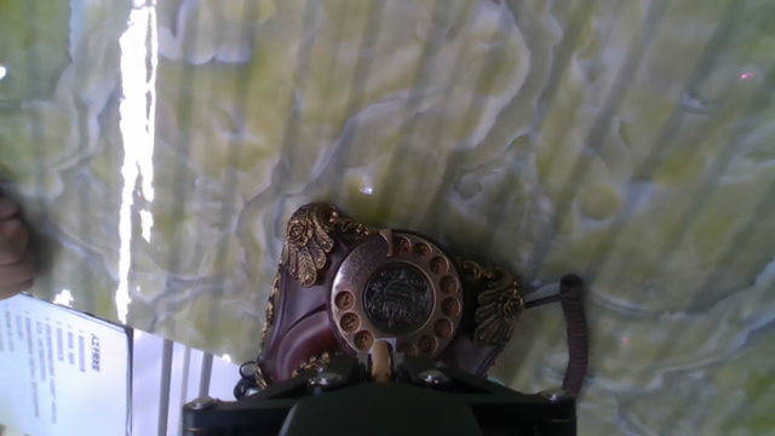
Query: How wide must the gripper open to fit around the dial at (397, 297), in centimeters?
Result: Looks like 8.1 cm.
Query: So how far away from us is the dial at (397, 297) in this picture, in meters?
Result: The camera is 0.339 m from the dial at (397, 297).
